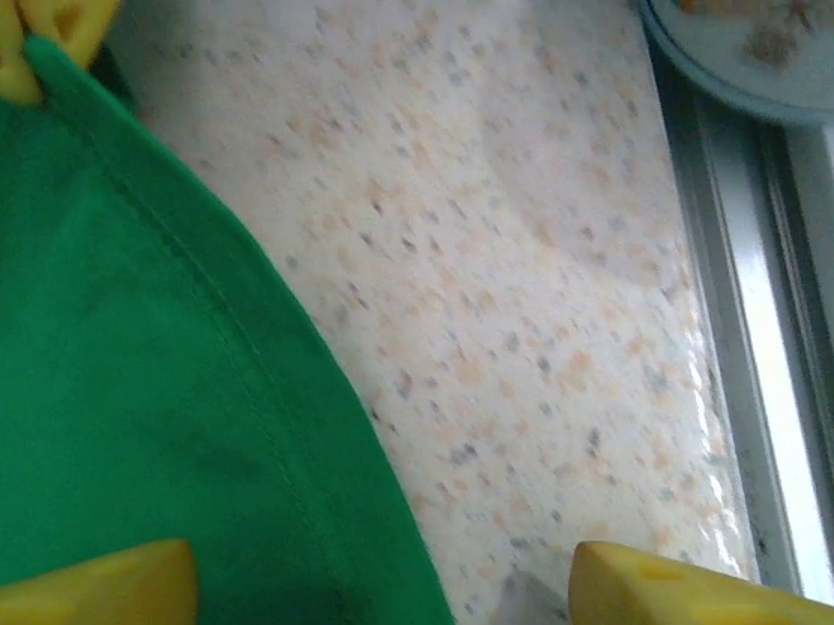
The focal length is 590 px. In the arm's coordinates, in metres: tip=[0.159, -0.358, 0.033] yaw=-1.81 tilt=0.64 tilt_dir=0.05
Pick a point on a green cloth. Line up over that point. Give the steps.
Green cloth: pixel (113, 382)
Spot straight below the gripper: (397, 557)
Gap right in the picture ~ -0.063 m
Gap up in the picture ~ 0.033 m
Picture right, in the arm's axes = (cos(yaw), sin(yaw)) = (cos(-1.81), sin(-1.81)) = (-0.237, -0.972)
Picture up, in the arm's axes = (-sin(yaw), cos(yaw)) = (0.972, -0.237)
Move = gap right * picture right + gap up * picture up = -0.063 * (-0.237, -0.972) + 0.033 * (0.972, -0.237) = (0.047, 0.053) m
New position = tip + move = (0.159, -0.358) + (0.047, 0.053) = (0.206, -0.305) m
Distance to move = sqrt(0.047**2 + 0.053**2) = 0.071 m
Lined up before moving (within 0.02 m)? 0.071 >= 0.02, so no
